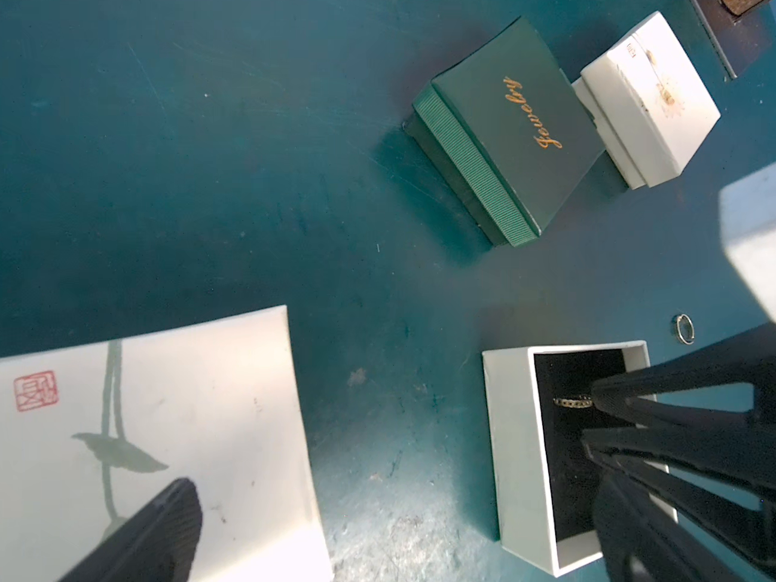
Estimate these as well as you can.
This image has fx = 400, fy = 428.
Projected onto the approach axis, the distance from the fingertips to the small white box seen at (641, 90) comes to 7.9 in.
Projected onto the approach axis, the distance from the fingertips to the green leaf drawing seen at (115, 451) comes to 0.5 in.
Projected onto the approach axis, the distance from the fingertips to the dark green box seen at (501, 127) comes to 5.1 in.
For the fingers to line up with the dark green box seen at (501, 127), the hand should shift 1.9 in right.
I need to move sideways to line up with the small white box seen at (641, 90), and the move is 5.9 in right.
The TCP, moving up or down in the tool frame to center on the dark green box seen at (501, 127), needs to go 1.9 in up.
